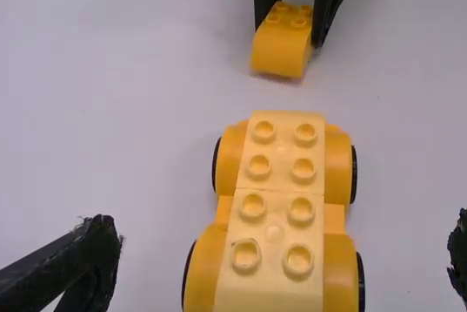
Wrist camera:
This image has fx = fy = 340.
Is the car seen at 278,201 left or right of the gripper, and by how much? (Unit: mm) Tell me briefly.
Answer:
1mm left or so.
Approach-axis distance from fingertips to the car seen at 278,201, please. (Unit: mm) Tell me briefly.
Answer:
Close to 23mm.
